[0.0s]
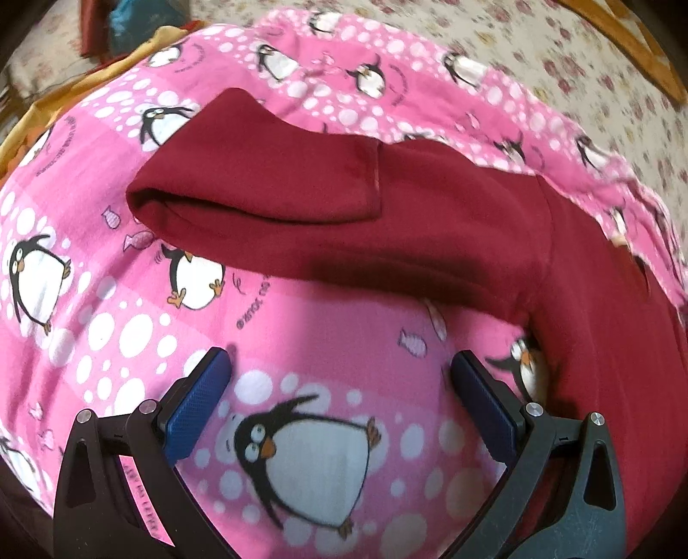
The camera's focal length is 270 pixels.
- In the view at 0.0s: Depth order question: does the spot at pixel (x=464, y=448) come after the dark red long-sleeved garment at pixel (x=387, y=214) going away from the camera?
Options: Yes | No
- No
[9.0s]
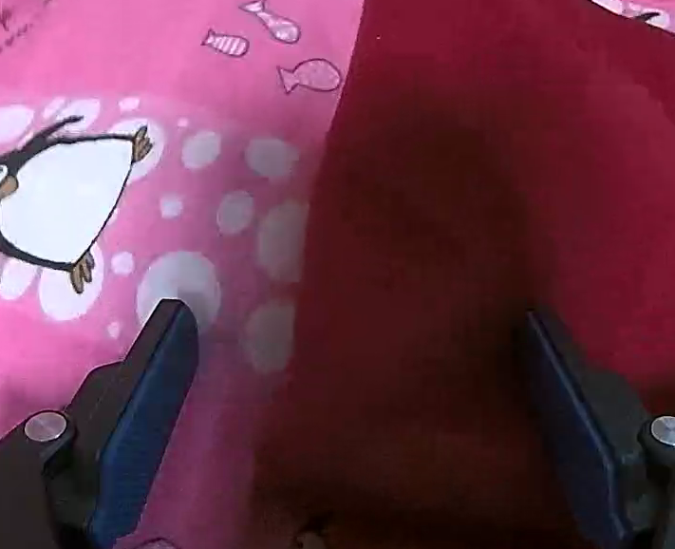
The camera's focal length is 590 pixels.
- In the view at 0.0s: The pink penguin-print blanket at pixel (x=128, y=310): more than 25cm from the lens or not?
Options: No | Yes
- No
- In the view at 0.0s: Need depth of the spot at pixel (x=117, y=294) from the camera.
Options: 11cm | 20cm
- 11cm
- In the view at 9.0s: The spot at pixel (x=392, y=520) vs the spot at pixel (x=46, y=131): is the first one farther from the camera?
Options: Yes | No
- No
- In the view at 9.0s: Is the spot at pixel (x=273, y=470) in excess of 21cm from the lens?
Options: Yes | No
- No
